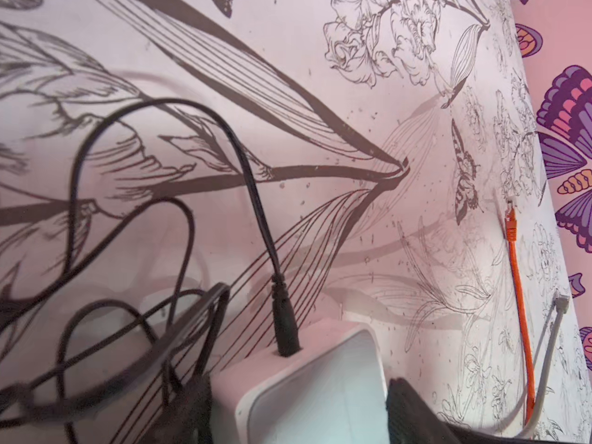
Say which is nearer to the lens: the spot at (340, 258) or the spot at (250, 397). The spot at (250, 397), I think.
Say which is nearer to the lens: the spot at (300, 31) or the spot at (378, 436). The spot at (378, 436), I think.
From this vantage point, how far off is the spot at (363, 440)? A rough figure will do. It's 12 cm away.
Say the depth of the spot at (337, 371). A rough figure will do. I'd say 11 cm.
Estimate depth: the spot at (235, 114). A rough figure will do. Somewhere near 13 cm.
